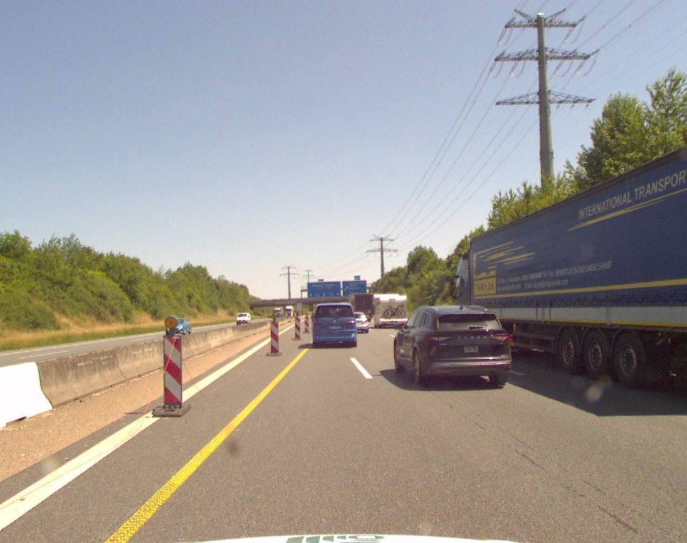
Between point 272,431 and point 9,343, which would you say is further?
point 9,343

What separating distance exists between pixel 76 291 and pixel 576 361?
66898 millimetres

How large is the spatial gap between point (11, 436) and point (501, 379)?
27.9 feet

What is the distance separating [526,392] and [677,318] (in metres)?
2.71

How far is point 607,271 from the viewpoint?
12156 mm

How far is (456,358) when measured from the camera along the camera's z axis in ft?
36.8

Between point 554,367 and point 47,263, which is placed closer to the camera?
point 554,367

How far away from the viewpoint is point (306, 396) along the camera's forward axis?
10.8m

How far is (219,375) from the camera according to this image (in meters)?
14.7

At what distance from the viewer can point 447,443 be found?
6.85 metres

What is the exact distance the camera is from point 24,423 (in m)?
8.60

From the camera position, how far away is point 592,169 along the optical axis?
135ft

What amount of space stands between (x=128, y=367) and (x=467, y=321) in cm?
827

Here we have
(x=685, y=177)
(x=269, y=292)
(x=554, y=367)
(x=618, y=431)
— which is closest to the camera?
(x=618, y=431)

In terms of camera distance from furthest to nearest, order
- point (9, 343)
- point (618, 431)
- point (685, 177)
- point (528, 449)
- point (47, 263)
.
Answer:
point (47, 263), point (9, 343), point (685, 177), point (618, 431), point (528, 449)

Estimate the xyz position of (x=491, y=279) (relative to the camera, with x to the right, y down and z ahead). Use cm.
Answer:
(470, 31, 1964)

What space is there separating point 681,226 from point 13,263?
6339 centimetres

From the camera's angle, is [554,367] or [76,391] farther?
[554,367]

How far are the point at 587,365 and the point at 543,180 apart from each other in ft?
178

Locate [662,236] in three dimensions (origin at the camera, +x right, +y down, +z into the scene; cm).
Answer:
(530, -56, 1032)

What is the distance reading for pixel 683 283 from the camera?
9724 mm

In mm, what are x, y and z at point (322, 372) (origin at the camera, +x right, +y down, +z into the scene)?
(-548, 2551, 15255)

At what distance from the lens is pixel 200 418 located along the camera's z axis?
28.5 feet
